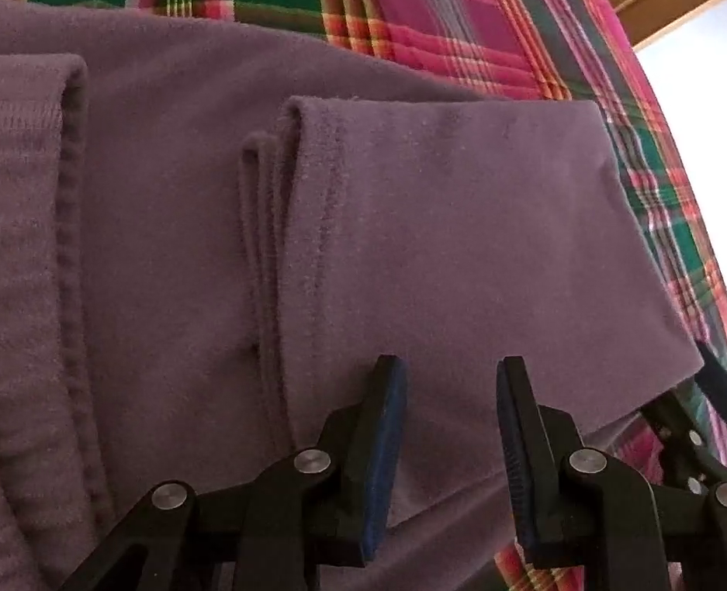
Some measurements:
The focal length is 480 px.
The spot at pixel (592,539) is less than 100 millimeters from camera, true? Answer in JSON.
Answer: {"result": true}
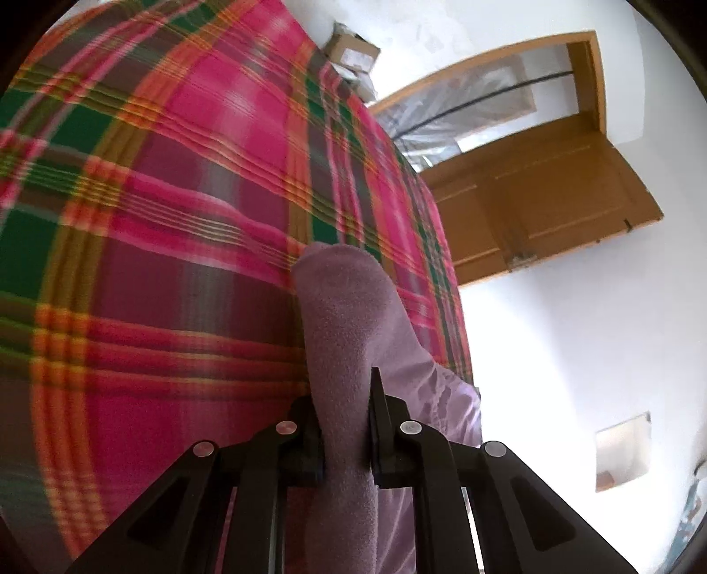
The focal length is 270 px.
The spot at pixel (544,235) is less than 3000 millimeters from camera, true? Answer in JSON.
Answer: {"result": true}
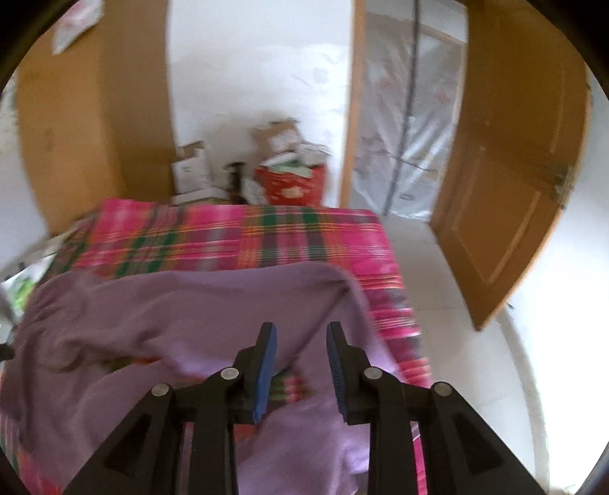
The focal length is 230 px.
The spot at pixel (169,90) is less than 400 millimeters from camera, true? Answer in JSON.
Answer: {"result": false}
